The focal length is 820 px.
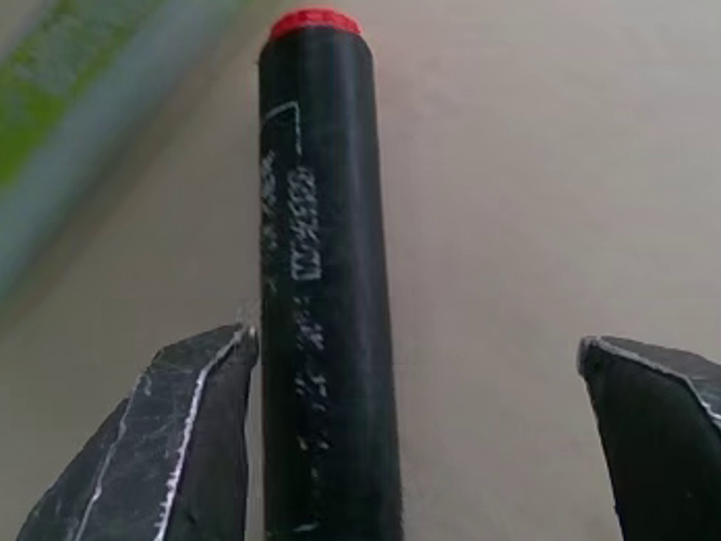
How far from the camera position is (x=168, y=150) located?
0.14m

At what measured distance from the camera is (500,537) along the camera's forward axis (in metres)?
0.11

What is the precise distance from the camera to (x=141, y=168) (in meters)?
0.14

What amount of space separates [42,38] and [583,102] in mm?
89

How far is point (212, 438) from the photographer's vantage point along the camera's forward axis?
7.4cm

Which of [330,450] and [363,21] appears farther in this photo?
[363,21]

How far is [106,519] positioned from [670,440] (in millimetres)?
52

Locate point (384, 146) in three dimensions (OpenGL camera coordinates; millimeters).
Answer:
(4, 21, -137)

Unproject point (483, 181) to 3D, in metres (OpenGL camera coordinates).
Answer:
(0.020, 0.015, -0.133)

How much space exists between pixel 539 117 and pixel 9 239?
86mm

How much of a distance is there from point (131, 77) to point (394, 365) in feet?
0.20

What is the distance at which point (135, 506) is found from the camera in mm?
63

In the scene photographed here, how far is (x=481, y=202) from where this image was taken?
13.2 centimetres

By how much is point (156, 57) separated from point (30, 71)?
0.02 metres

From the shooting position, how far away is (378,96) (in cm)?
14.0

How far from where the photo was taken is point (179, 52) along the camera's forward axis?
0.14 m

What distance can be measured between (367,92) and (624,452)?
0.07 m

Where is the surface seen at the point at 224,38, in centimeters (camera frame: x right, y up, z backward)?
(-2.5, 4.2, -14.7)

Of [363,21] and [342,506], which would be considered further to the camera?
[363,21]

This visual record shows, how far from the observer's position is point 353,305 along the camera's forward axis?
11.3cm
